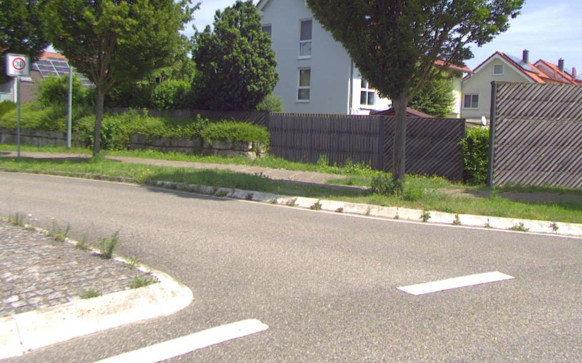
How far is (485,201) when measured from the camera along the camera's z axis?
9707 millimetres

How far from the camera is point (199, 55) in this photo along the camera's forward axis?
2073cm

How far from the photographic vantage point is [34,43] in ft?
64.3

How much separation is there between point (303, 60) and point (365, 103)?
14.4ft

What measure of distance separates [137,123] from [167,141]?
7.42 ft

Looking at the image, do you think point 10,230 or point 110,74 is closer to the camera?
point 10,230

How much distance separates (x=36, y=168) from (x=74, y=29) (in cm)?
412

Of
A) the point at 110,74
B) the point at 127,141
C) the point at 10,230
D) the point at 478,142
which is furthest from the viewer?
the point at 127,141

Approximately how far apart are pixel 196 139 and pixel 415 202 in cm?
1316

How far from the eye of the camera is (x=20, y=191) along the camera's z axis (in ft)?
33.6

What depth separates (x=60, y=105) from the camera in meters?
27.7

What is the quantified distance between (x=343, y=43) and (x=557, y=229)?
18.5 ft

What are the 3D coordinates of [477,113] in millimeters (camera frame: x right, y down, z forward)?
(16601, -5903, 43482)

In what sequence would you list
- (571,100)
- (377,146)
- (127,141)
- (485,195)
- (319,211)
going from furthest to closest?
1. (127,141)
2. (377,146)
3. (571,100)
4. (485,195)
5. (319,211)

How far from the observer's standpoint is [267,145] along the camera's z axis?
20511mm

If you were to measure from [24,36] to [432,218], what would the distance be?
669 inches

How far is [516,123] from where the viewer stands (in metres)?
13.5

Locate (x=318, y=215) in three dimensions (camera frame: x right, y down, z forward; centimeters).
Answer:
(49, 55, 857)

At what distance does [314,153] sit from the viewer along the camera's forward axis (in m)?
19.7

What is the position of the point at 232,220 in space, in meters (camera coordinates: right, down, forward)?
(-0.93, 0.58, 7.90)

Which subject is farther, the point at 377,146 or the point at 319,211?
the point at 377,146

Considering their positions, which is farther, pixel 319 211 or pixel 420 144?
pixel 420 144

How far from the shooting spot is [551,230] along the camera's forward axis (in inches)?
312
